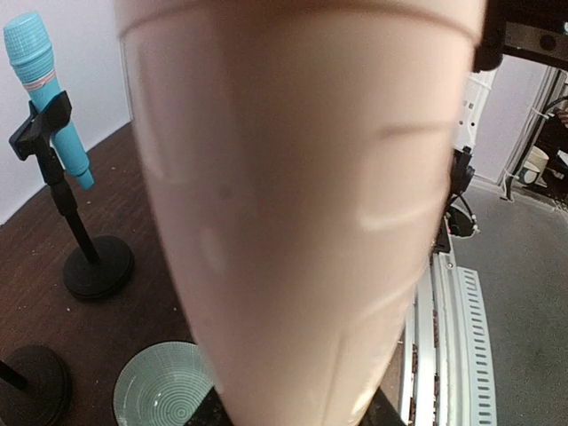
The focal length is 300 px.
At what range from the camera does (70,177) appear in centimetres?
50.8

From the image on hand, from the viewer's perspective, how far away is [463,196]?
567mm

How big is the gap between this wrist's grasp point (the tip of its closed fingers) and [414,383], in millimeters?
270

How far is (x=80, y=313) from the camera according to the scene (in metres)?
0.301

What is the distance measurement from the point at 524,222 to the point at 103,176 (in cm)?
89.8

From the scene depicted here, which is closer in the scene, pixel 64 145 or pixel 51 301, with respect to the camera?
pixel 64 145

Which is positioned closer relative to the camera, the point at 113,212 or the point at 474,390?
the point at 474,390

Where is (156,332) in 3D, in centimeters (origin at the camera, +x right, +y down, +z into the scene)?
(-15.5, 12.7, 30.4)

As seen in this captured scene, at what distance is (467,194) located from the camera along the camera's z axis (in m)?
0.576

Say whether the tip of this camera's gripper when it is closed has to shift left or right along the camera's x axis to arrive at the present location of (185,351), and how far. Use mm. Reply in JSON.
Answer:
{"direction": "left", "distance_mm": 98}

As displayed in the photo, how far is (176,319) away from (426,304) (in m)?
0.319

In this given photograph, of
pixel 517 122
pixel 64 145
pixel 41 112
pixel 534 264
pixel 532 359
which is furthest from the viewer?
pixel 517 122

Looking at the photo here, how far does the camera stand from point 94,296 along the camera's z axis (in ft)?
1.024

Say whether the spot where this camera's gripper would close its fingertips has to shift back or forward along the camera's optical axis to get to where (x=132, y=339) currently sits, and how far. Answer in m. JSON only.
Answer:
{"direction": "forward", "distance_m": 0.198}

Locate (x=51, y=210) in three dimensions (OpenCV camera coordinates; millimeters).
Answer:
(-445, -21, 429)

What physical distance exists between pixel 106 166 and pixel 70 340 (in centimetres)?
39.4

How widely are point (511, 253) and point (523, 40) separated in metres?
0.517

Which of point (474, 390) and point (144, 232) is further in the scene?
point (144, 232)

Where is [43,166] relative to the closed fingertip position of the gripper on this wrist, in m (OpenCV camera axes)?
(-0.252, -0.109, 0.135)

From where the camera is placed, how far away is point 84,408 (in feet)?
0.720

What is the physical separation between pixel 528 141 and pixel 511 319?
438 millimetres

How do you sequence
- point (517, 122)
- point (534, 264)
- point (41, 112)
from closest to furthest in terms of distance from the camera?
point (41, 112) → point (534, 264) → point (517, 122)

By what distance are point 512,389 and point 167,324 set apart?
0.435 meters

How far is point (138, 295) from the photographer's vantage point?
0.336 m

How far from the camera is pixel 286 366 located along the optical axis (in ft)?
0.193

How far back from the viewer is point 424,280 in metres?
0.394

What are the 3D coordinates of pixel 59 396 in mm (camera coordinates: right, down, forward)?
(-242, 182, 210)
